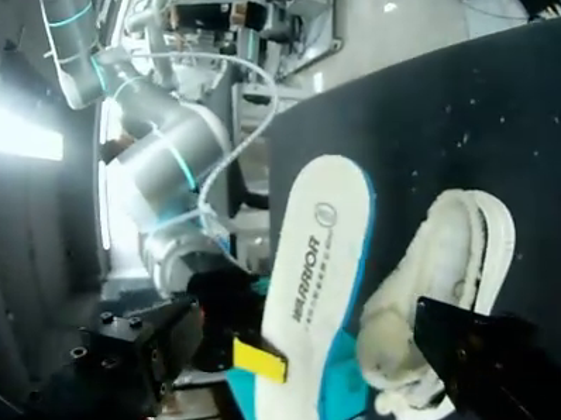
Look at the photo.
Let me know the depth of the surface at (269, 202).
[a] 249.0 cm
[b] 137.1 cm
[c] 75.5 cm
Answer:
c
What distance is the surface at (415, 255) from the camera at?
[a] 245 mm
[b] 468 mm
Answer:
a
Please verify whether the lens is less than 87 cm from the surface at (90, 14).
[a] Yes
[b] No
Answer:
a
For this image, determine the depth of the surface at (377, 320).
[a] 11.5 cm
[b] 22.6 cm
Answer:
b
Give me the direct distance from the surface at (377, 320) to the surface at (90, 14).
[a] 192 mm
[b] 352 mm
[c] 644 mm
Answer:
c
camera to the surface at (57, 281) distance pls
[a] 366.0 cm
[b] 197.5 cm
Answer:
a
